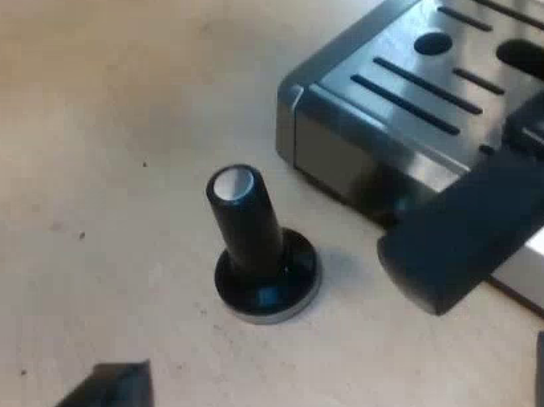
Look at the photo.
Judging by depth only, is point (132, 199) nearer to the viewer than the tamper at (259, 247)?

no

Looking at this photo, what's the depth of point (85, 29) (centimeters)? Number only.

57.0

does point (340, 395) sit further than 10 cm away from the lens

yes

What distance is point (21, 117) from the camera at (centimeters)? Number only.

52.1

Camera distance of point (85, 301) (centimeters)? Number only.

41.1

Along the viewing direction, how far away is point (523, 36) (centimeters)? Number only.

38.4

